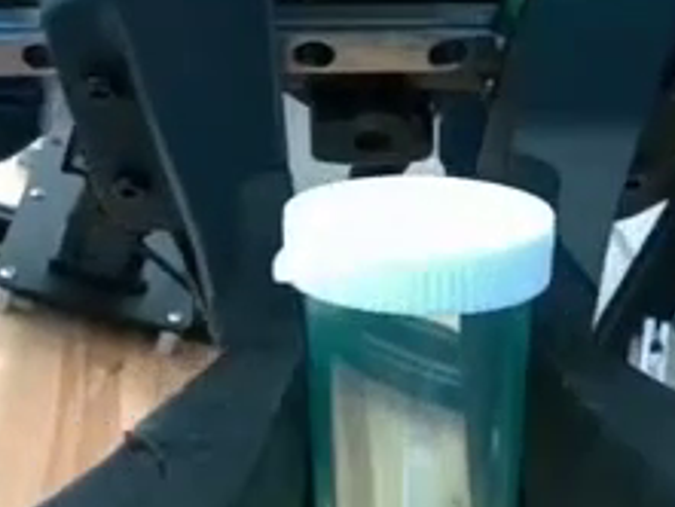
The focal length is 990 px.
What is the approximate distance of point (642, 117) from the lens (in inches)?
5.55

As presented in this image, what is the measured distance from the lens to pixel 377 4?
151mm

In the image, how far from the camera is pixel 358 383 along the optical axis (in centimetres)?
9.6

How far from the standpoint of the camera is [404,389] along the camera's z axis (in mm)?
96

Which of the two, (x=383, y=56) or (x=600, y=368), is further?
(x=383, y=56)

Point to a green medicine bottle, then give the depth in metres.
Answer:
(413, 438), 0.097 metres

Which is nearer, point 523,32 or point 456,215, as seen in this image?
point 456,215

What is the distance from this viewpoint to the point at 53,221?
66.0 centimetres

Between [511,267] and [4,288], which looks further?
[4,288]

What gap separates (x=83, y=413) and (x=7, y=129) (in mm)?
408

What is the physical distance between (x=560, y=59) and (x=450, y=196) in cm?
4.4

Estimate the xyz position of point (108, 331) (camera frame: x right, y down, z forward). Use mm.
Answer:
(-143, 48, 622)

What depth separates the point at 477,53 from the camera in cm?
15.3

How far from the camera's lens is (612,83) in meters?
0.141

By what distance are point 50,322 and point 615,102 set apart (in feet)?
1.698

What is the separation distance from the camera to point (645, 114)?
14.1cm

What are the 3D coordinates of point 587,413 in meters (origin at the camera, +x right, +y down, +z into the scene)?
(0.021, 0.013, 0.084)
